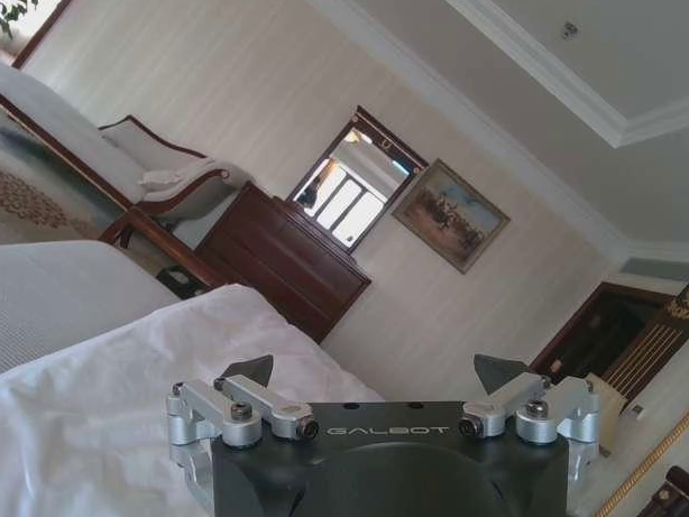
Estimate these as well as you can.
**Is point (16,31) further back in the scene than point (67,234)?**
yes

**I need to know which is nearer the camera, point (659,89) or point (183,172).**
point (659,89)

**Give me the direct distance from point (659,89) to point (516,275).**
1.82 meters

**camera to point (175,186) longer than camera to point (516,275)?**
no

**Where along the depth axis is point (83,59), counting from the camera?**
3.63 meters

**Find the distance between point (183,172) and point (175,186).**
0.20 meters

